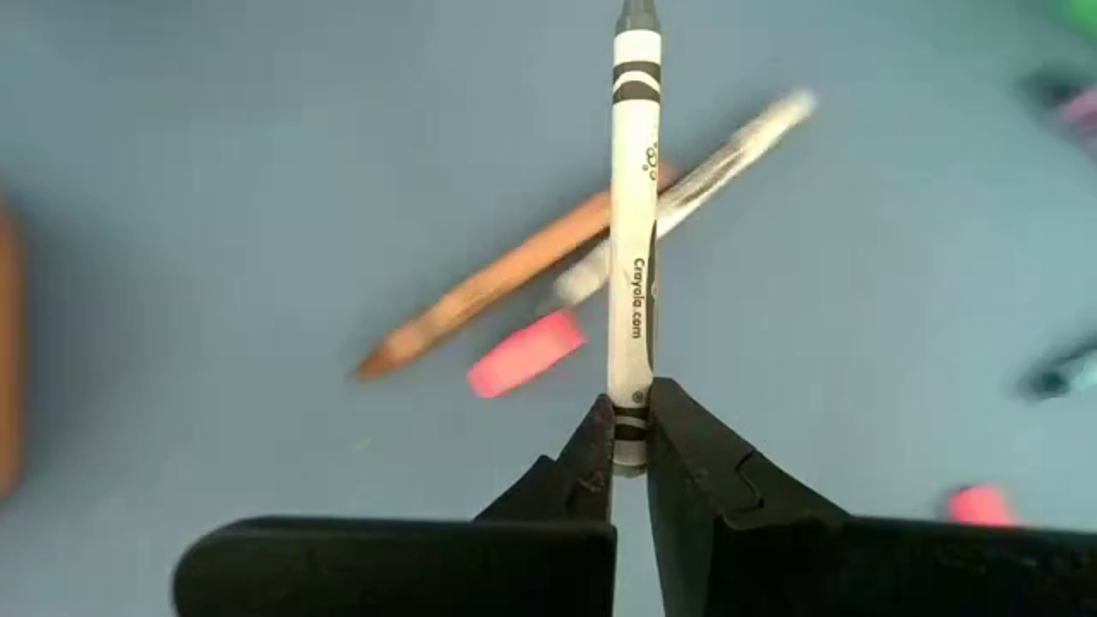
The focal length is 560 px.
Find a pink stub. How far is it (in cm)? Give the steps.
Pixel: (539, 345)
Opposite edges: (471, 388), (574, 323)
Size in pixels = √((574 - 471)² + (388 - 323)²) = 122 px
Actual size ≈ 3.1 cm
Depth = focal length · actual size / size in pixels = 560 · 3.1 / 122 = 14.2 cm
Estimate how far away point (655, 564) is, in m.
0.078
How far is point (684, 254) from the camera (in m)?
0.146
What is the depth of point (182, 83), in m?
0.134
